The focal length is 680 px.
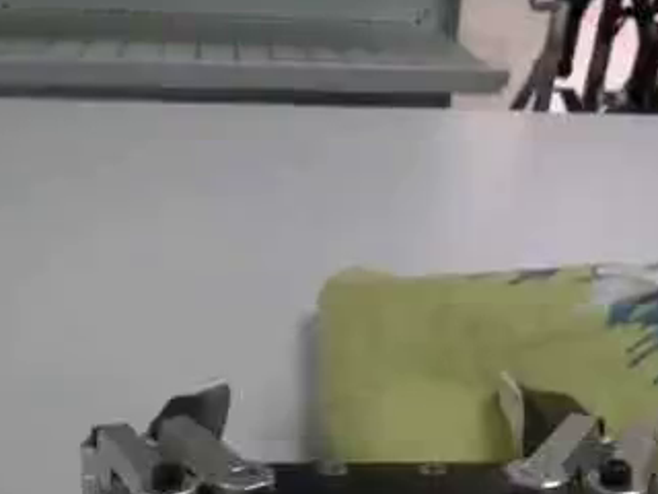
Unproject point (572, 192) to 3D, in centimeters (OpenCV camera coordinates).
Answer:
(16.1, -3.6, 44.7)

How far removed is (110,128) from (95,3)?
894mm

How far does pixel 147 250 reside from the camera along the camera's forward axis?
0.339 metres

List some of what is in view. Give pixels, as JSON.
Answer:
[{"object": "shirt", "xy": [656, 387]}]

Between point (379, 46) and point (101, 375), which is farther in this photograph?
point (379, 46)

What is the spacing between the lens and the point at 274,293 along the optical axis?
0.310m

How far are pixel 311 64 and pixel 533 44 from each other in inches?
24.01

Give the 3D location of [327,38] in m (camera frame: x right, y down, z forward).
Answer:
(-0.002, -0.374, 1.209)

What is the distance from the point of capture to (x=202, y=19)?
1277 mm

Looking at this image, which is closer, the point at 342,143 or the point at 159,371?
the point at 159,371

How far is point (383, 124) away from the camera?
562 millimetres

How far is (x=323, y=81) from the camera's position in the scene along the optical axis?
1034 mm

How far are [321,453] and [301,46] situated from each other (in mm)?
1002

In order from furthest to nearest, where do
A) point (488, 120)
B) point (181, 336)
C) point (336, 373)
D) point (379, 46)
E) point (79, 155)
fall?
point (379, 46)
point (488, 120)
point (79, 155)
point (181, 336)
point (336, 373)

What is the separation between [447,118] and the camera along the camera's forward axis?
59.3 centimetres

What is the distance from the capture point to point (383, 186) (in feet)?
1.436

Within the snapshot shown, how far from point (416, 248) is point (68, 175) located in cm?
22.0

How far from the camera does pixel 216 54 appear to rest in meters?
1.070
